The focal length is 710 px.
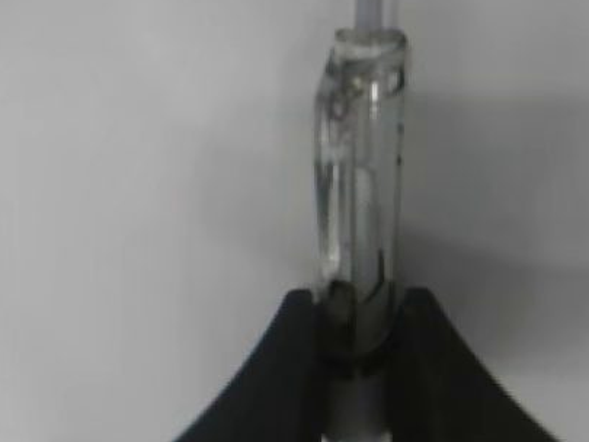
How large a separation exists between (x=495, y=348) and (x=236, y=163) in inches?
2.16

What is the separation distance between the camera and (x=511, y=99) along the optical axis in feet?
0.355

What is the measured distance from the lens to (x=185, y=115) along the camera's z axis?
4.61 inches

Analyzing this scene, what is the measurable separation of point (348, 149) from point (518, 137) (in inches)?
1.21

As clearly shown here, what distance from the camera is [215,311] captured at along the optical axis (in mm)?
129

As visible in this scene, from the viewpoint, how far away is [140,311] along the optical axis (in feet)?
0.431

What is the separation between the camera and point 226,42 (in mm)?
112

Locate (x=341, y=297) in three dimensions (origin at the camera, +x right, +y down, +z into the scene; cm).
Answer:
(0.7, 1.1, 10.6)

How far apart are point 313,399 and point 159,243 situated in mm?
46

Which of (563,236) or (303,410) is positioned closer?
(303,410)

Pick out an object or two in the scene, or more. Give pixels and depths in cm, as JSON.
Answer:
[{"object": "pen", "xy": [361, 191], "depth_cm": 10.0}]

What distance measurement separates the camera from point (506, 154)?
0.366ft

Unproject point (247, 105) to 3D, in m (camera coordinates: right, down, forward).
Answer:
(-0.007, -0.019, 0.115)

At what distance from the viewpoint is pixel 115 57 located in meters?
0.115

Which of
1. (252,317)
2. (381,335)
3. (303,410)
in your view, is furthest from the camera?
(252,317)

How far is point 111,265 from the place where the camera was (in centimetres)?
12.9

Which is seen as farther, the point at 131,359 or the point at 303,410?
the point at 131,359

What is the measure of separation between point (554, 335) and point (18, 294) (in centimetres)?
9.4
